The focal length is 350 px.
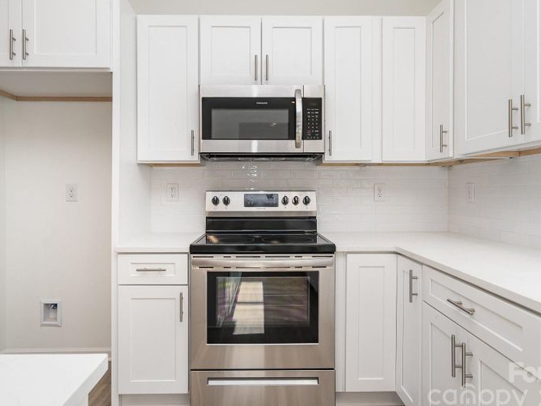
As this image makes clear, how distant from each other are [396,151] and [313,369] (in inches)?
54.7

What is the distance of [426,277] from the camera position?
63.7 inches

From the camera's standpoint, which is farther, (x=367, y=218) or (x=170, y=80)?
(x=367, y=218)

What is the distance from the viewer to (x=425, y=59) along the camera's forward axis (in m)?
2.16

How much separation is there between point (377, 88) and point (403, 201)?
843 millimetres

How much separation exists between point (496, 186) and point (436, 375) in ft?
3.73

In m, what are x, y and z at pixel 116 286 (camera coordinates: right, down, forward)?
(-0.84, 0.45, 1.90)

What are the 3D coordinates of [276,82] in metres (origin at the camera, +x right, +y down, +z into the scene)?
(0.04, -0.75, 2.13)

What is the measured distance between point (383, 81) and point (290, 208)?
3.30 feet

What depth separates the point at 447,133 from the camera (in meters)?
1.95

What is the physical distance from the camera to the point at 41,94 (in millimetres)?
2347

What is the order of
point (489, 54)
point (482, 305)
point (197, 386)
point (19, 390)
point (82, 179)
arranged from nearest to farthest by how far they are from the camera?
point (19, 390) < point (482, 305) < point (489, 54) < point (197, 386) < point (82, 179)

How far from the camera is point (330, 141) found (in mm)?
2165

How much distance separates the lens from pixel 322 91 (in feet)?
6.71

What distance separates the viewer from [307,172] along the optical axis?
8.08ft

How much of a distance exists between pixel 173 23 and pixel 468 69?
5.55ft

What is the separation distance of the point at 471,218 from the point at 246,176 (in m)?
1.52

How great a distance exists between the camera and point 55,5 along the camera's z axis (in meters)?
1.83

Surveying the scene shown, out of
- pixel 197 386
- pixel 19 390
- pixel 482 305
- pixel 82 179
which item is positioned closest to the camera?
pixel 19 390

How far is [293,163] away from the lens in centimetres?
245

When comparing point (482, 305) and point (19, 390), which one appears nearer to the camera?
point (19, 390)

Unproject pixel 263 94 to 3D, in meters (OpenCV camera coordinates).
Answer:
(-0.04, -0.64, 2.03)

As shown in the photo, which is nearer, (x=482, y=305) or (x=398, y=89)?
(x=482, y=305)
